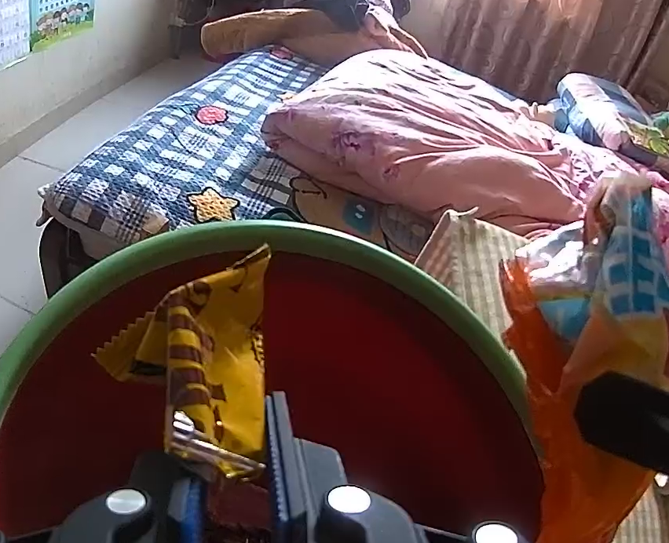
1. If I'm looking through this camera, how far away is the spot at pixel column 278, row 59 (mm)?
About 1452mm
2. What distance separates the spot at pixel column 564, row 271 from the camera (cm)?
About 12.4cm
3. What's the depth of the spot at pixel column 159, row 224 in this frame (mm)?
About 750mm
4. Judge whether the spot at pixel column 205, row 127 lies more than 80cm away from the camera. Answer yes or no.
Yes
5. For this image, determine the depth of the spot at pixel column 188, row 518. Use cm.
About 7.0cm
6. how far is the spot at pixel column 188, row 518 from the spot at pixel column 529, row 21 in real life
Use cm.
About 287.5cm
